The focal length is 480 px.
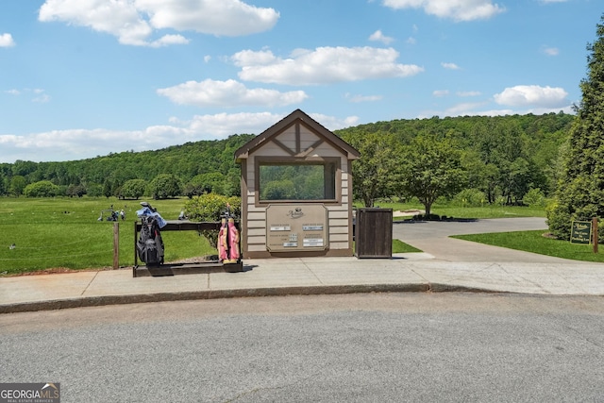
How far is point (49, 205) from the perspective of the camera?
64.9 metres

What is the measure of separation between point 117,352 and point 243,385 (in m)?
1.79

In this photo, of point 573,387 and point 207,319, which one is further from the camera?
point 207,319

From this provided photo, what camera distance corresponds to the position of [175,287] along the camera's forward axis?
854 cm

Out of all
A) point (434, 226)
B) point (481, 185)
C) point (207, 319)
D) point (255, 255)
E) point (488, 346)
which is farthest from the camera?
point (481, 185)

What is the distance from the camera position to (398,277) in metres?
9.62

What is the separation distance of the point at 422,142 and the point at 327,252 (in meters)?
25.7

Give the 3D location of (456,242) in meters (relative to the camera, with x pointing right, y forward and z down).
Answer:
(5.92, 18.42, 1.56)

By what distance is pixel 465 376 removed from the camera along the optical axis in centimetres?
489

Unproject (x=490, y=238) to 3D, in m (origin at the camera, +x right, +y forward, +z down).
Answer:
(7.75, 19.75, 1.51)

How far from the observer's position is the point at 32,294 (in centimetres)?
791

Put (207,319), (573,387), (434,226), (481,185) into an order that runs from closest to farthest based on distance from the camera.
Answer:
(573,387) → (207,319) → (434,226) → (481,185)

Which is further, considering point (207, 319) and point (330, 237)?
point (330, 237)

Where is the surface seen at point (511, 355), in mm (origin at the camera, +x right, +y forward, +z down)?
(2411, 5535, 1774)

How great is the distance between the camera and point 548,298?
343 inches

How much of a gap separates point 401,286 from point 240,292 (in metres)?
2.99

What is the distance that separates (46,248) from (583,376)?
17386mm

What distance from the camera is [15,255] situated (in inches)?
591

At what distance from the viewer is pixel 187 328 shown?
641 centimetres

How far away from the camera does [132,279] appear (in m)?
9.21

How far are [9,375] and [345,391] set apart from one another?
132 inches

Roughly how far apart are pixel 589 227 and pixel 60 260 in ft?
54.5

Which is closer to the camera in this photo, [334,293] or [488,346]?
[488,346]
